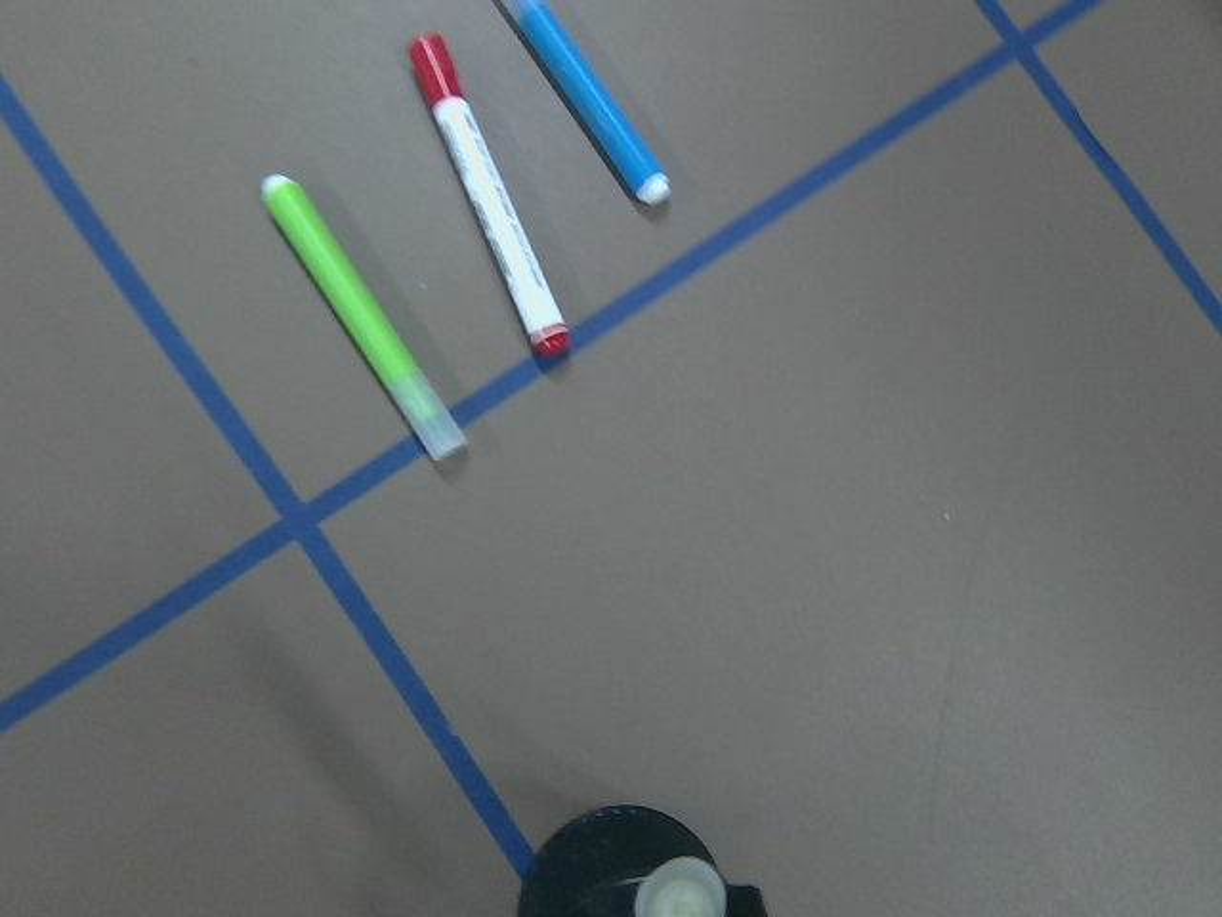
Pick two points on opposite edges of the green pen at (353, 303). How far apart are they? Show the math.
Real size ≈ 13.6 cm
Opposite edges: (270, 177), (451, 453)
Apparent size = sqrt((451 - 270)^2 + (453 - 177)^2) = 330 px
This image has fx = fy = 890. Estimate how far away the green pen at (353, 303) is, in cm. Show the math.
Distance = focal length * real size / apparent size = 890 * 13.6 / 330 = 36.7 cm
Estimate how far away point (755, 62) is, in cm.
40.4
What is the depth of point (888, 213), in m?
0.40
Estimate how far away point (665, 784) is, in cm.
35.6
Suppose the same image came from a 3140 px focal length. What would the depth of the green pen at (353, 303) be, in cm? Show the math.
Distance = focal length * real size / apparent size = 3140 * 13.6 / 330 = 129.4 cm
